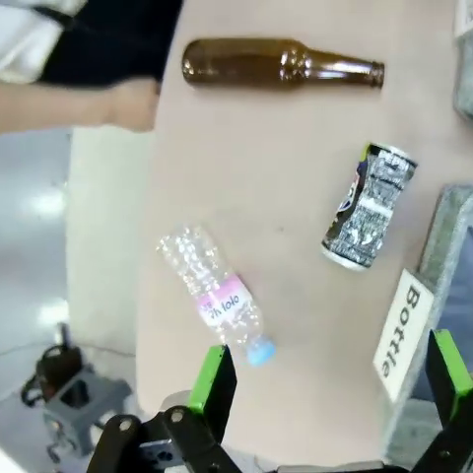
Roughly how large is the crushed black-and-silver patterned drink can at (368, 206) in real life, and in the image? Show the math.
Physical size ≈ 10.9 cm
Edges: (342, 264), (395, 148)
Apparent size = √((395 - 342)² + (264 - 148)²) = 128 px
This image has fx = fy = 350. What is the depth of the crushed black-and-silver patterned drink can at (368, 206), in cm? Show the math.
Depth = focal length × physical size / apparent size = 350 × 10.9 / 128 = 29.8 cm
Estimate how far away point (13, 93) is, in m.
0.291
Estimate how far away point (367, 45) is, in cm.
30.6
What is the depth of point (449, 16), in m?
0.277
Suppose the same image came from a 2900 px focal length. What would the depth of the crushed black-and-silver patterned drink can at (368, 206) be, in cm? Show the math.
Depth = focal length × physical size / apparent size = 2900 × 10.9 / 128 = 247.0 cm
